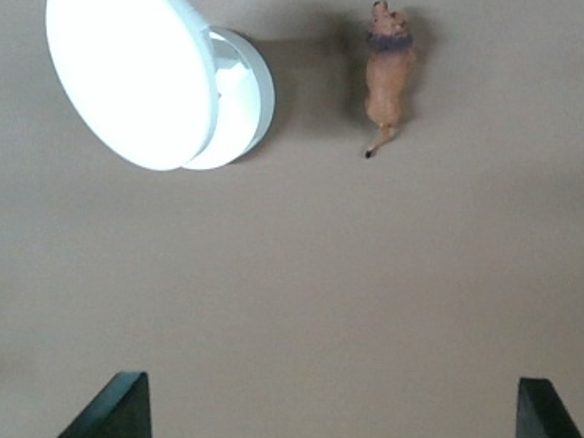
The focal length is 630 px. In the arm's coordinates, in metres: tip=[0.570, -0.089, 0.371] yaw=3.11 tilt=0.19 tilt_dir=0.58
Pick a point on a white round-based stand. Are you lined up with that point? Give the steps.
White round-based stand: at (172, 90)
Spot straight below the gripper: (429, 166)
Offset right in the picture ~ -0.117 m
Offset up in the picture ~ 0.077 m
Picture right, in the arm's axes = (cos(yaw), sin(yaw)) = (cos(3.11), sin(3.11)) = (-1.000, 0.032)
Picture up, in the arm's axes = (-sin(yaw), cos(yaw)) = (-0.032, -1.000)
Move = offset right * picture right + offset up * picture up = -0.117 * (-1.000, 0.032) + 0.077 * (-0.032, -1.000) = (0.115, -0.081) m
Target = tip + move = (0.570, -0.089) + (0.115, -0.081) = (0.685, -0.170) m
Distance to move = sqrt(0.115**2 + (-0.081)**2) = 0.141 m
Lined up (within 0.02 m)? 0.141 >= 0.02, so no
